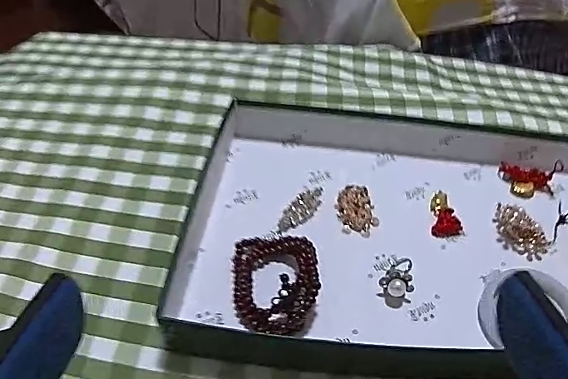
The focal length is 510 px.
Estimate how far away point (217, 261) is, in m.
0.311
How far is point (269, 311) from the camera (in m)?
0.272
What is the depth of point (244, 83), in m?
0.484
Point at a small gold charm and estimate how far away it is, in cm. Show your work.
Position in the image: (358, 217)
Endpoints: (346, 186), (365, 236)
Size in the image = sqrt((365 - 346)^2 + (236 - 186)^2) = 53 px
Physical size ≈ 3.8 cm
Depth = focal length * physical size / size in the image = 510 * 3.8 / 53 = 36.6 cm
